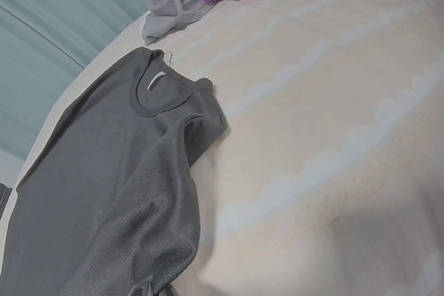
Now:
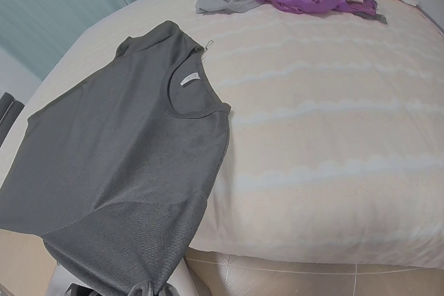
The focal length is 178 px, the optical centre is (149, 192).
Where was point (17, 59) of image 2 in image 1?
[0, 147]
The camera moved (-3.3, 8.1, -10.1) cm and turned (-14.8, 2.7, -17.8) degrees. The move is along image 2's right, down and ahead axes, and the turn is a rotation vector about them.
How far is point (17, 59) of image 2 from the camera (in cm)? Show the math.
In image 1: (0, 147)
Lens distortion: too large to triangulate
Depth ≈ 177.7 cm
